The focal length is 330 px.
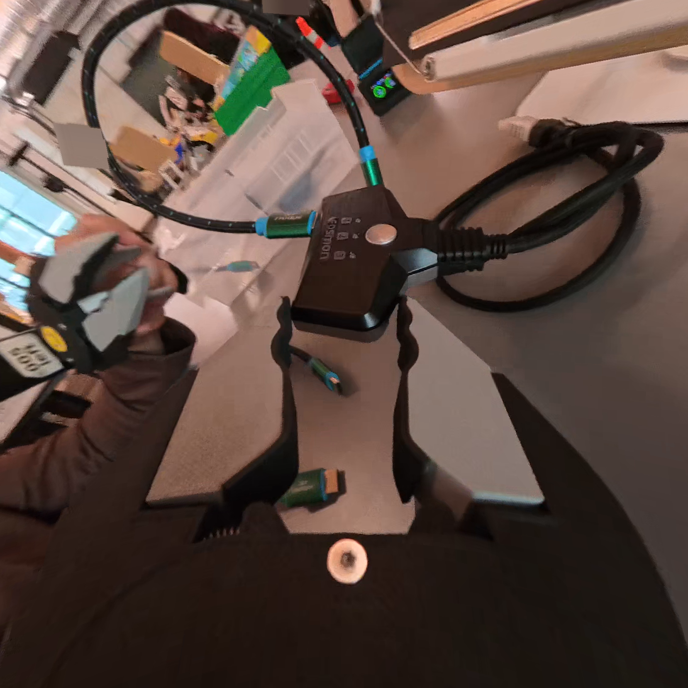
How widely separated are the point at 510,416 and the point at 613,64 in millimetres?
304

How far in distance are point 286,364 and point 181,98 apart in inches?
206.56

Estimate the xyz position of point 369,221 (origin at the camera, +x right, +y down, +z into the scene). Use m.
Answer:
(0.012, -0.058, 0.156)

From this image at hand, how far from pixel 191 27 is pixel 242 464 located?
2.694 m

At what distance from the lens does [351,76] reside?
64.1 centimetres

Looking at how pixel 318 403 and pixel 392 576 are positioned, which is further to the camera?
pixel 318 403

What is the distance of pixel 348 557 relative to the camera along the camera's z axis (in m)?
0.053

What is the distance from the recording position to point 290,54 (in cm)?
271.6

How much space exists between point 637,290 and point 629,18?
109 millimetres

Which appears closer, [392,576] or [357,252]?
[392,576]

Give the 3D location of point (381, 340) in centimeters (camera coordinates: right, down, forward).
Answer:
(2.9, -0.4, 25.2)

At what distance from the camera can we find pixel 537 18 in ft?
0.492

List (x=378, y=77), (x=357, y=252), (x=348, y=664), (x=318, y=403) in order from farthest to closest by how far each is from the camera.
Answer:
1. (x=378, y=77)
2. (x=318, y=403)
3. (x=357, y=252)
4. (x=348, y=664)

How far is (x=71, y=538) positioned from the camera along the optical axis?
57mm

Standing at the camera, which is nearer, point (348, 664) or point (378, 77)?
point (348, 664)

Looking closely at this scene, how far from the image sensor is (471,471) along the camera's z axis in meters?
0.068

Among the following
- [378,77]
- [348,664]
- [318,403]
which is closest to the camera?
[348,664]

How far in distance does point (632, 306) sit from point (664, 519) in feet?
0.300

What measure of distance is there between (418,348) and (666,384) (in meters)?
0.116

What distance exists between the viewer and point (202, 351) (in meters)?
0.455

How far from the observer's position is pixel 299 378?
0.292 m

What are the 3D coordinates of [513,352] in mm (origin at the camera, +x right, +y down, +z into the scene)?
(94, 4, 184)

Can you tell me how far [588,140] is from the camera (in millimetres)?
197
